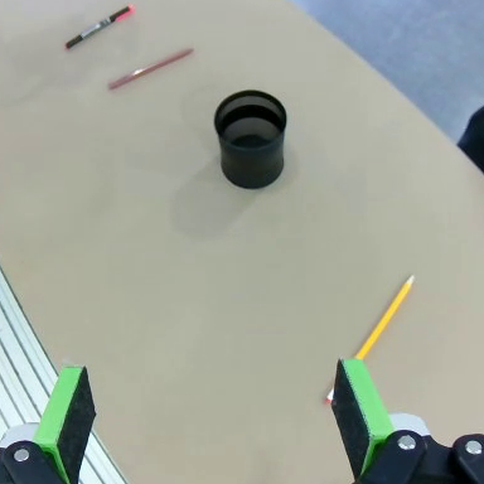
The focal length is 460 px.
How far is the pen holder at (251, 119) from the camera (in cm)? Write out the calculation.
Real span ≈ 12.1 cm
Opposite edges: (250, 91), (250, 188)
Span in the image = 188 − 91 = 97 px
Depth = focal length × real span ÷ span in the image = 460 × 12.1 ÷ 97 = 57.4 cm
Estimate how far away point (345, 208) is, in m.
0.56
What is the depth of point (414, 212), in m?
0.55
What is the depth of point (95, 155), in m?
0.63
